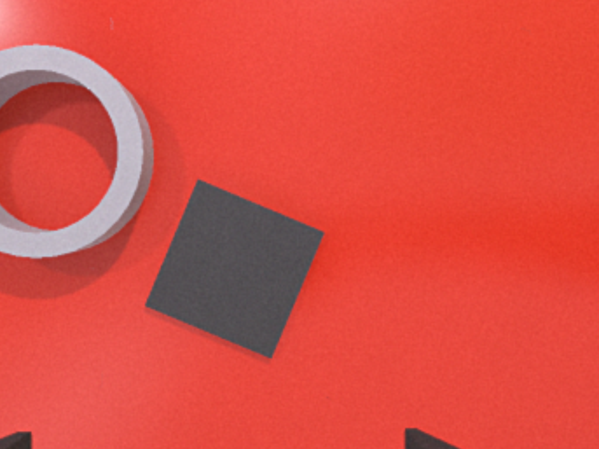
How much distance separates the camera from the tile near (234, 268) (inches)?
Depth: 10.5 inches.
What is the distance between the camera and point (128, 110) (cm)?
It's 24.1 centimeters away.
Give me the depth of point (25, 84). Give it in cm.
25.6 centimeters from the camera.
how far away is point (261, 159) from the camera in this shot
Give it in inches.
It's roughly 10.6 inches from the lens.
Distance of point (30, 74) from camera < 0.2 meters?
no
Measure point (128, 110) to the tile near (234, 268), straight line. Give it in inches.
Around 3.6 inches.
